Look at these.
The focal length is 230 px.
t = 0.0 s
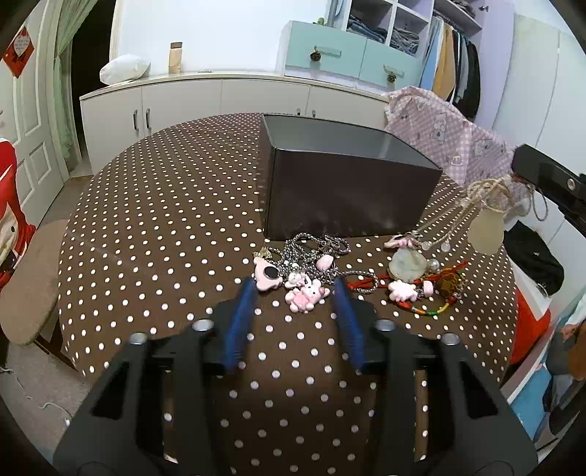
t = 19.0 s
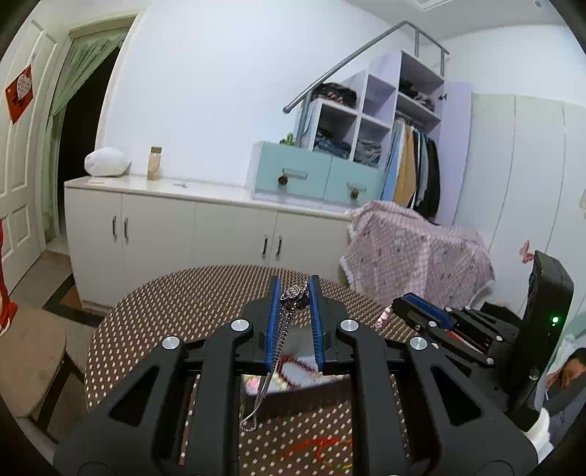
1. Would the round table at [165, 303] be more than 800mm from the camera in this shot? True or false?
False
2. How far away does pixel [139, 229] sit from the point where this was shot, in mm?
In this image, the depth of pixel [139, 229] is roughly 860mm.
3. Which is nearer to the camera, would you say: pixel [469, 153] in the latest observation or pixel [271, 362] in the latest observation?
Measured from the camera, the closer of pixel [469, 153] in the latest observation and pixel [271, 362] in the latest observation is pixel [271, 362] in the latest observation.
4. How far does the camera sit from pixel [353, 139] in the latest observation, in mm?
In camera coordinates, pixel [353, 139] in the latest observation has a depth of 1151mm.
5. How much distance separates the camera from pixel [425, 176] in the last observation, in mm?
Pixel [425, 176] in the last observation has a depth from the camera of 1246mm.
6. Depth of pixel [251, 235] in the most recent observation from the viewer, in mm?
The z-distance from the camera to pixel [251, 235] in the most recent observation is 1029mm.
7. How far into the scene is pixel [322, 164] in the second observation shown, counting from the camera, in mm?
The distance from the camera to pixel [322, 164] in the second observation shown comes out to 1127mm.
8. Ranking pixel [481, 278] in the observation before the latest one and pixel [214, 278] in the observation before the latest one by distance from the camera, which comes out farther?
For pixel [481, 278] in the observation before the latest one versus pixel [214, 278] in the observation before the latest one, the deeper object is pixel [481, 278] in the observation before the latest one.
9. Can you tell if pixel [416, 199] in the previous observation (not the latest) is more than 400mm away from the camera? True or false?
False
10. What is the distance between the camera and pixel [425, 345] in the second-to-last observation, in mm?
Measured from the camera, pixel [425, 345] in the second-to-last observation is 63mm away.
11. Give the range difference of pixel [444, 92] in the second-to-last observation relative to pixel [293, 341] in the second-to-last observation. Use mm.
Compared with pixel [293, 341] in the second-to-last observation, pixel [444, 92] in the second-to-last observation is farther from the lens by 760mm.
